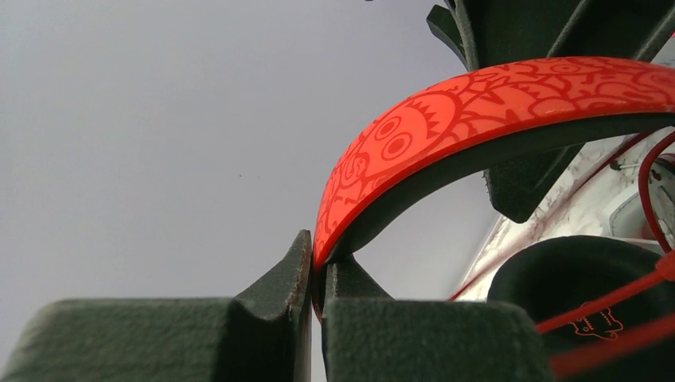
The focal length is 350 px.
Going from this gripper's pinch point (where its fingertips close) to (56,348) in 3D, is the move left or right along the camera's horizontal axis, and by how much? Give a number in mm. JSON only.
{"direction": "left", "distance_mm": 18}

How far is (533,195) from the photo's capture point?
0.127 meters

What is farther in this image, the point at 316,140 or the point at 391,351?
the point at 316,140

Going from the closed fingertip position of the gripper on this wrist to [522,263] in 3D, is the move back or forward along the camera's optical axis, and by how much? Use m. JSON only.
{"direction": "forward", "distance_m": 0.038}

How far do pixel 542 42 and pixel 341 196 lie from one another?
0.091m

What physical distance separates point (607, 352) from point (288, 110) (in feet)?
1.806

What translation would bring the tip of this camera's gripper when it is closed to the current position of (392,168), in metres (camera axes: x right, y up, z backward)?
(0.020, 0.026, 0.061)

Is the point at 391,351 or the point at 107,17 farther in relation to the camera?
the point at 107,17

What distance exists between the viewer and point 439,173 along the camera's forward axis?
0.087 m

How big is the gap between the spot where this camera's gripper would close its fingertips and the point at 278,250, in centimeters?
47.9

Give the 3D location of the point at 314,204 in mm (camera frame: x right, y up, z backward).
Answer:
(-48, -18, -629)

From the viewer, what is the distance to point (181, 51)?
54.6cm

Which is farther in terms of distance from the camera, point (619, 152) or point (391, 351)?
point (619, 152)

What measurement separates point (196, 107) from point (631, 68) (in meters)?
0.572

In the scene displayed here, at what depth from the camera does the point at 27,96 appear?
1.585ft

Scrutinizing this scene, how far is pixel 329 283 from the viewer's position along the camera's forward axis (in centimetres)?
8.7

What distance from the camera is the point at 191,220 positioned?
0.560 m

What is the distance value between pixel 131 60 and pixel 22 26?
0.445ft

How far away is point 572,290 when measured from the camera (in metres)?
0.176

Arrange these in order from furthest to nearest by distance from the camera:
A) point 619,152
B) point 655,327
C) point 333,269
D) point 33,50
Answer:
point 619,152 → point 33,50 → point 655,327 → point 333,269

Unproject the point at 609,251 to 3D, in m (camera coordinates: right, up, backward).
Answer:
(0.137, -0.029, -0.174)

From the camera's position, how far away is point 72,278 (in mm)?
508

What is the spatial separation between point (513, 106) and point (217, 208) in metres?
0.552

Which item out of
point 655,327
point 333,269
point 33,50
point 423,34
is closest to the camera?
point 333,269

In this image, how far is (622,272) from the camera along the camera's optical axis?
16.5 cm

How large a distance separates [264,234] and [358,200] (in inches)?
20.93

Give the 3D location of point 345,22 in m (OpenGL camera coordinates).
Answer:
(0.009, 0.325, -0.648)
